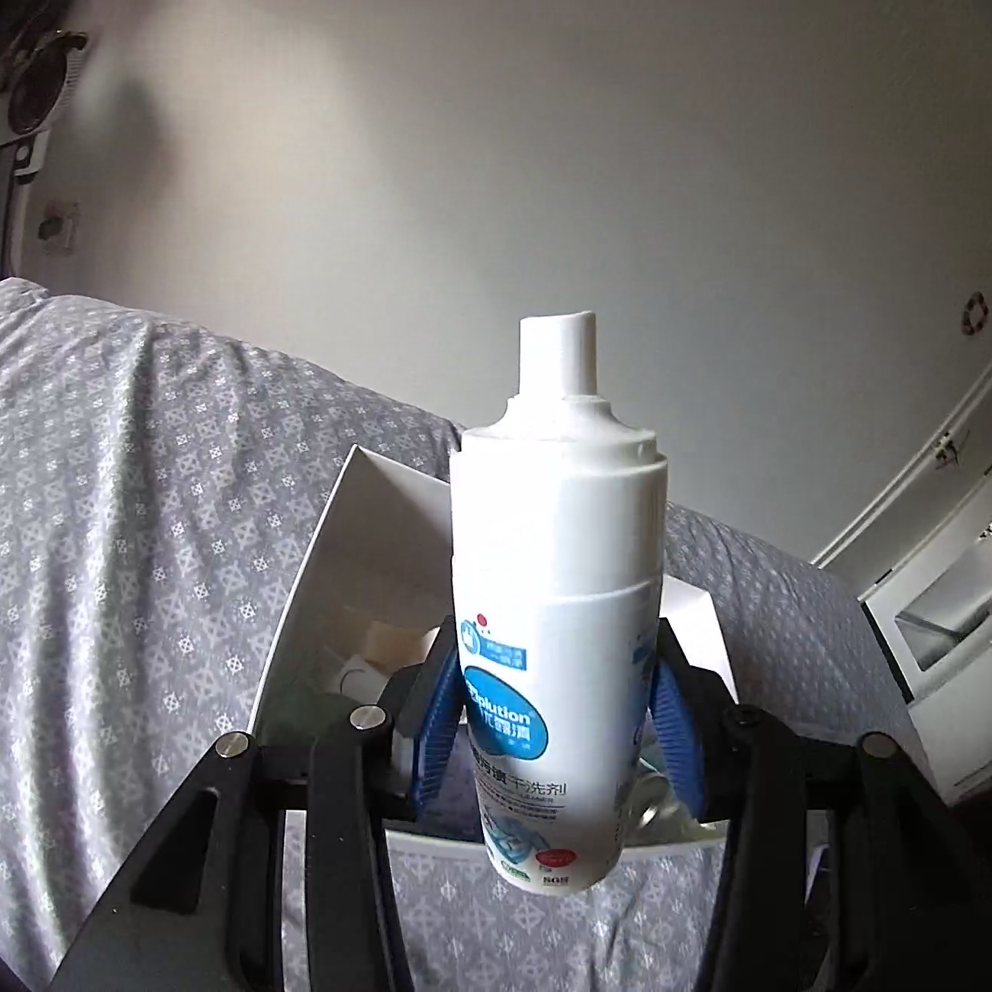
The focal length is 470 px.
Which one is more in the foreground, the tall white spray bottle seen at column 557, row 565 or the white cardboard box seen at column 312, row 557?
The tall white spray bottle.
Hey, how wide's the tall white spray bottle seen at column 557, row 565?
4 cm.
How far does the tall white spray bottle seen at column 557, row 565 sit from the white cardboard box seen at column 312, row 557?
17 cm.
